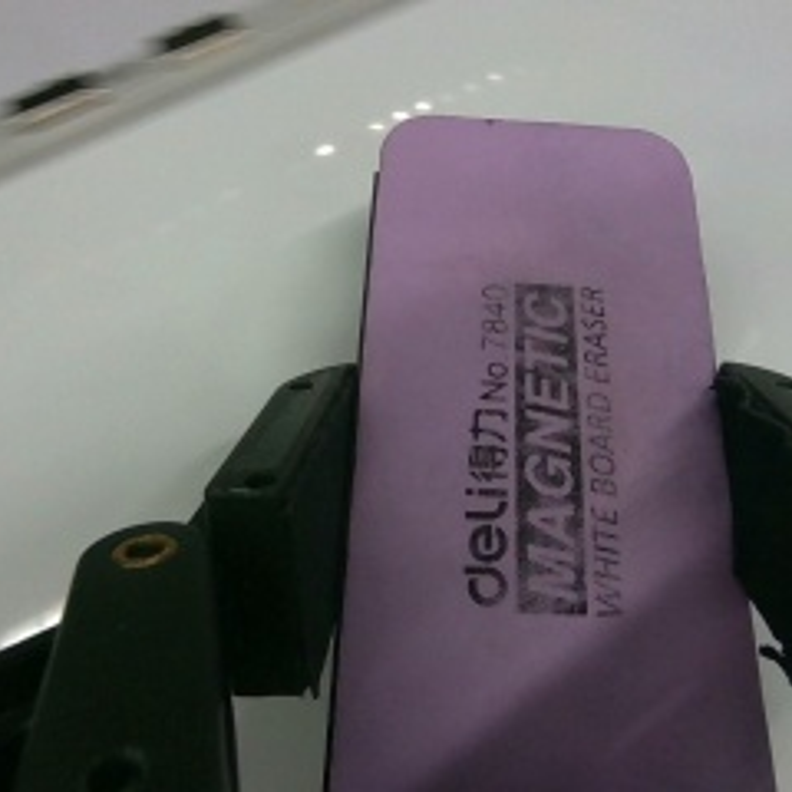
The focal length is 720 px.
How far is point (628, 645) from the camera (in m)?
0.079
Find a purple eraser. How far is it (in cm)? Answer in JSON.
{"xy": [549, 648], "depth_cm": 7.8}
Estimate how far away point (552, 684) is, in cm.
7.7
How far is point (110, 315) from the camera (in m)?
0.138
